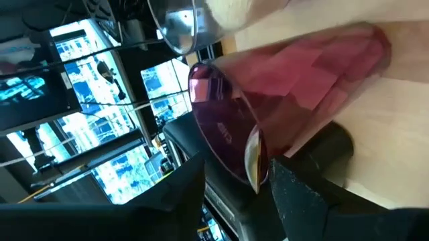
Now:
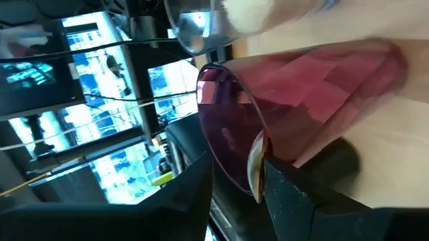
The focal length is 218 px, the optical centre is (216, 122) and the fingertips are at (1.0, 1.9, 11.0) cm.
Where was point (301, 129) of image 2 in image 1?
[291, 116]
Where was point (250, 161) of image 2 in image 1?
[247, 153]
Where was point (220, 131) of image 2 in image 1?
[216, 127]
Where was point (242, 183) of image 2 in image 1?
[241, 175]
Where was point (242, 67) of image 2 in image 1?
[230, 64]
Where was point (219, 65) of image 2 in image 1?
[208, 64]
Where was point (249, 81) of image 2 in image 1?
[238, 76]
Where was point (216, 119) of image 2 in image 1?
[210, 115]
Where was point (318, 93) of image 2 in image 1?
[305, 81]
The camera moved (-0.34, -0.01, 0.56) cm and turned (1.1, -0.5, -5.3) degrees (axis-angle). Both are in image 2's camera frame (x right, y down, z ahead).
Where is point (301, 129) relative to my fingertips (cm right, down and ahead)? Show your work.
In image 1: (291, 116)
Lens distortion: small
Corrected for the turn = (291, 116) rotated by (-1.1, 0.5, 5.3) degrees = (293, 127)
Shift in x = 293 − 301 = -8 px, too small to triangulate
Depth ≈ 11.9 cm
Right of the camera = (x − centre x) × depth / focal length = (301 − 216) × 11.9 / 218 = 4.6 cm
Down from the camera = (y − centre y) × depth / focal length = (129 − 122) × 11.9 / 218 = 0.4 cm
From the fingertips = (right, down, depth) − fingertips = (4.6, 0.4, 11.9) − (1.0, 1.9, 11.0) = (3.6, -1.5, 0.9) cm
Between the fingers? maybe
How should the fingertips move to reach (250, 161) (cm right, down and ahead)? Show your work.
In image 1: (247, 153)
Lens distortion: small
Corrected for the turn = (247, 153) rotated by (-1.1, 0.5, 5.3) degrees = (246, 160)
Shift in x = 246 − 250 = -4 px, too small to triangulate
Depth ≈ 11.8 cm
Right of the camera = (x − centre x) × depth / focal length = (250 − 216) × 11.8 / 218 = 1.8 cm
Down from the camera = (y − centre y) × depth / focal length = (161 − 122) × 11.8 / 218 = 2.1 cm
From the fingertips = (right, down, depth) − fingertips = (1.8, 2.1, 11.8) − (1.0, 1.9, 11.0) = (0.8, 0.2, 0.8) cm
Between the fingers? maybe
